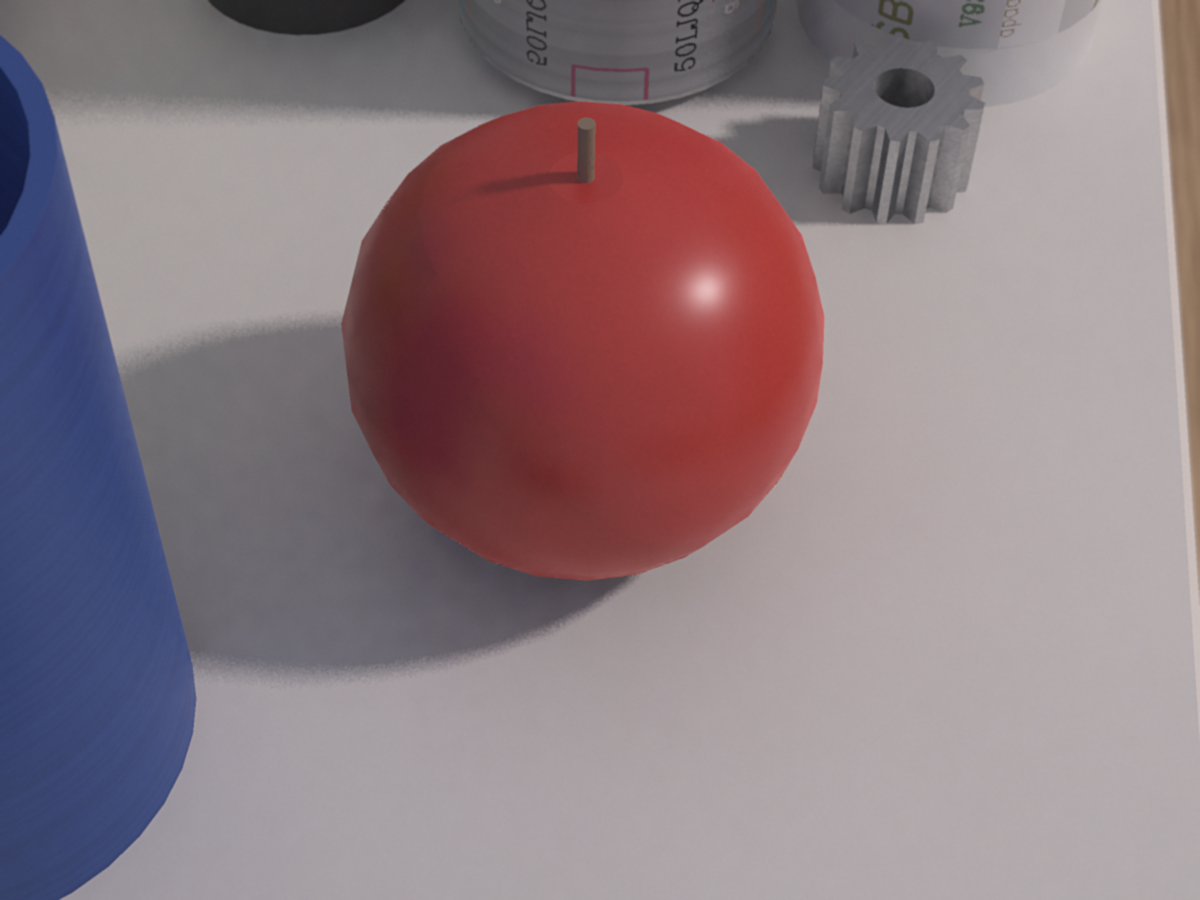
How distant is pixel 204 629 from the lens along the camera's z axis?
1.062 ft

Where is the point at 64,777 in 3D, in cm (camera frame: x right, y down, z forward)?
(-7.3, 4.4, 27.5)

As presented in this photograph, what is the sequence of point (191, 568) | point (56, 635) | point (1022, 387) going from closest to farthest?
point (56, 635), point (191, 568), point (1022, 387)

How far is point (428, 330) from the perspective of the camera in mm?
288

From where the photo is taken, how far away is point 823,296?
1.223 feet

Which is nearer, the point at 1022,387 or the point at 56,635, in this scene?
the point at 56,635

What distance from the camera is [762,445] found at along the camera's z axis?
297 millimetres

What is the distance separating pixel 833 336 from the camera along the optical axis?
0.366 meters

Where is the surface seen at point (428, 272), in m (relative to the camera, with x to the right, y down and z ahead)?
(-0.024, -0.025, 0.289)

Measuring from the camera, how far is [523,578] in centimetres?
33.1

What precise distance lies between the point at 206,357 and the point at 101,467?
11.0 centimetres

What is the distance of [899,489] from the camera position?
344mm

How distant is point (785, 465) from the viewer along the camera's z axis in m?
0.310

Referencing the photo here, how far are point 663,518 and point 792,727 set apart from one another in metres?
0.043

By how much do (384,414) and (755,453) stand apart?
2.16 inches

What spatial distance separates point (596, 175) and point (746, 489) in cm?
5.2

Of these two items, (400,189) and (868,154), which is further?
(868,154)

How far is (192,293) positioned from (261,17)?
2.97 inches

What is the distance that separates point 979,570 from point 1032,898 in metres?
0.059

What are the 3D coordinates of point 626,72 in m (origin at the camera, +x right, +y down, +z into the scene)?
(0.005, -0.073, 0.393)

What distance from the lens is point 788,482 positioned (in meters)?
0.345

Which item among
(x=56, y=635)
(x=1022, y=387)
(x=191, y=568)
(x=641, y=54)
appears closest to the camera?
(x=56, y=635)

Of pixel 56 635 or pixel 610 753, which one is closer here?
pixel 56 635
